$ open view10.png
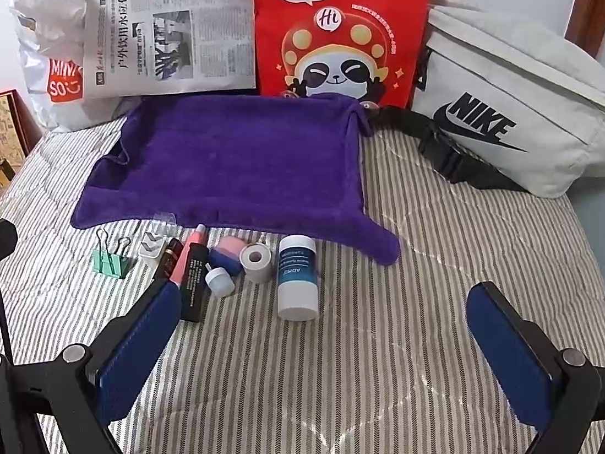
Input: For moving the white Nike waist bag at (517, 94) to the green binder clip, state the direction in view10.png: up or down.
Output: down
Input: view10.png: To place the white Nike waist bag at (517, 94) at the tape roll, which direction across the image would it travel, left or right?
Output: left
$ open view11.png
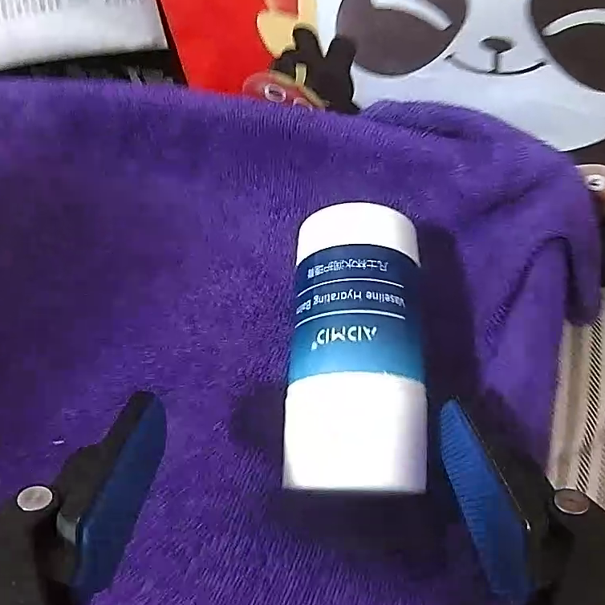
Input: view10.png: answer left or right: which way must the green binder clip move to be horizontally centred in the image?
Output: right
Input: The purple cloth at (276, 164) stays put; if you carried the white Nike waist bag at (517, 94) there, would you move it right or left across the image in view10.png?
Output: left
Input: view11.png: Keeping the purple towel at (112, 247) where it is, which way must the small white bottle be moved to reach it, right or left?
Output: left
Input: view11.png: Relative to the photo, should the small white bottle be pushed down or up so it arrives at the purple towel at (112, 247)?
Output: up
